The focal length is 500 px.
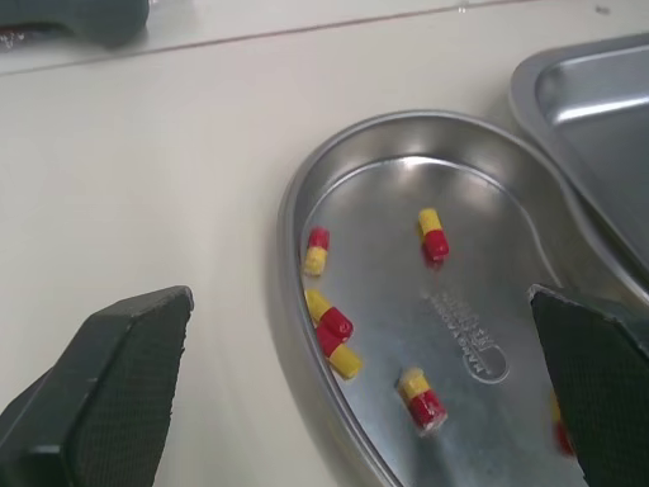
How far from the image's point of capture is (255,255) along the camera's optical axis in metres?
0.18

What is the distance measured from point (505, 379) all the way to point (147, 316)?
0.13 metres

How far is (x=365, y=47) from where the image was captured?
0.27m

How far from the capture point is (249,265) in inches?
7.05

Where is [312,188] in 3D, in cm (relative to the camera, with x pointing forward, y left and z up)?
(18.9, 0.4, 2.1)

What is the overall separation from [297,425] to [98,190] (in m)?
0.12

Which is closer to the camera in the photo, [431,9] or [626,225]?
[626,225]

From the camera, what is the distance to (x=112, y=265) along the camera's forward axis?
175 millimetres

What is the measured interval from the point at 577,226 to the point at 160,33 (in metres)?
0.23

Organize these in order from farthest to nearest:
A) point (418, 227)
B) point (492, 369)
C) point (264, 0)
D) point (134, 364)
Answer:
point (264, 0) → point (418, 227) → point (492, 369) → point (134, 364)

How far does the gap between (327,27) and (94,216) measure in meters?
0.17

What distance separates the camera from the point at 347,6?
0.969 feet

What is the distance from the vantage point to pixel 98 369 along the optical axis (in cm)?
6.5

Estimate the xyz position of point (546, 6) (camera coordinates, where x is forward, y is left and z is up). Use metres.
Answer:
(0.310, -0.138, 0.146)

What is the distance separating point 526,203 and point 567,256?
0.03 m

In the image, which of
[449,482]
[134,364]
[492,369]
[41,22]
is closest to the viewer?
[134,364]

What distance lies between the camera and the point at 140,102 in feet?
0.76

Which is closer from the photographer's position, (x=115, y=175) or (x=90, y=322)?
(x=90, y=322)

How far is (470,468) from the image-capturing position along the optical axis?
0.475ft

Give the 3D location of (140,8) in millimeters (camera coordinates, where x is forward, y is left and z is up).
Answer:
(242, 90, 114)

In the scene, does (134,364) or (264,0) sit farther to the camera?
(264,0)

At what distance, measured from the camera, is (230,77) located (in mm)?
248

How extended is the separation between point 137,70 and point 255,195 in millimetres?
106
